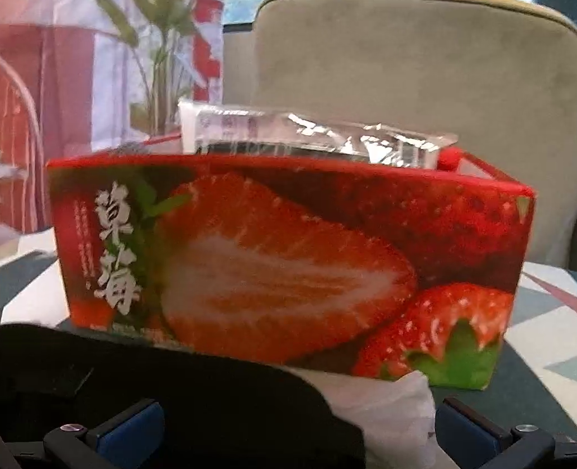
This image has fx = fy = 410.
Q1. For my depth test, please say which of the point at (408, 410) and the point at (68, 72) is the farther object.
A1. point at (68, 72)

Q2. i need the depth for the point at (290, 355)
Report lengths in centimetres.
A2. 25.0

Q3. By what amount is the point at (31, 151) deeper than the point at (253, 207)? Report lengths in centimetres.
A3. 30.8

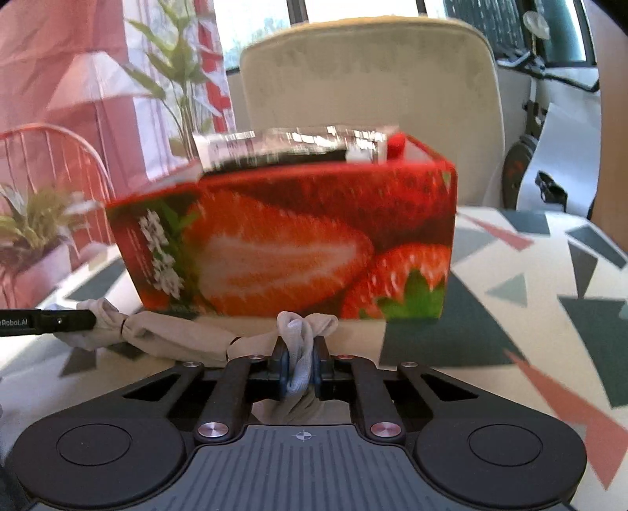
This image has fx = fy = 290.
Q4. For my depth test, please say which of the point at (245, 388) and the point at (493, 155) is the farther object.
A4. point at (493, 155)

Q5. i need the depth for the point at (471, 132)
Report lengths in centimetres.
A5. 37.4

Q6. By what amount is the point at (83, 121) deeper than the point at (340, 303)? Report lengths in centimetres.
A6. 17.2

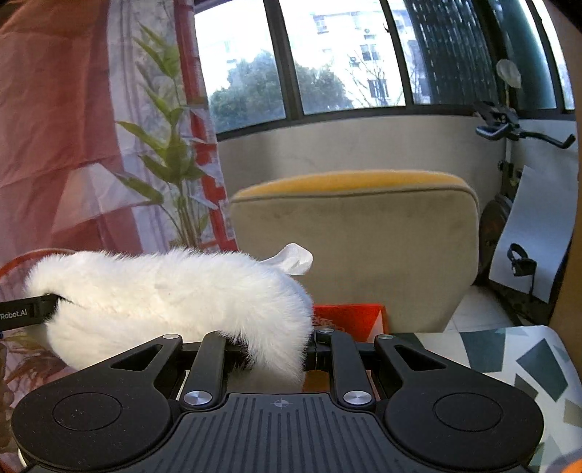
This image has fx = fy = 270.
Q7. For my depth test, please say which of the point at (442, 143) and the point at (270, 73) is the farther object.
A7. point at (270, 73)

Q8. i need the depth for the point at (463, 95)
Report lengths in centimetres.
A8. 122.0

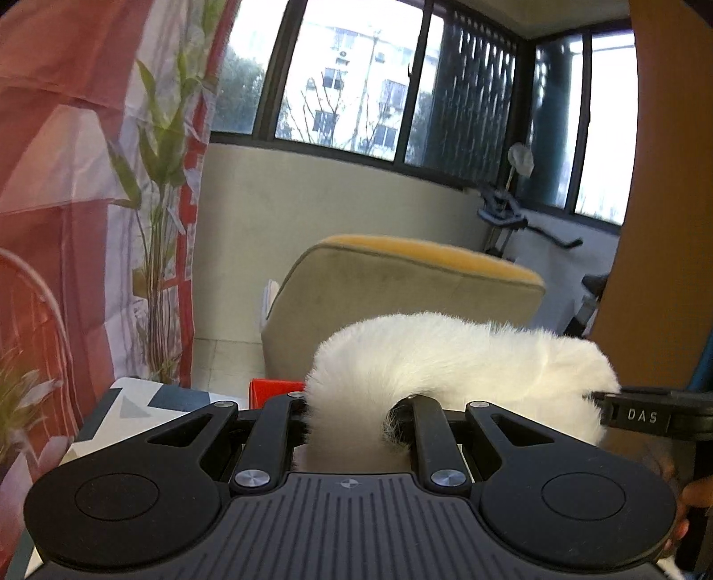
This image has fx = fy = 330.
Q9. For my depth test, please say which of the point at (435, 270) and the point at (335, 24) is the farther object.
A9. point at (335, 24)

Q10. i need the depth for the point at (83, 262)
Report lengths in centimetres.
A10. 34.9

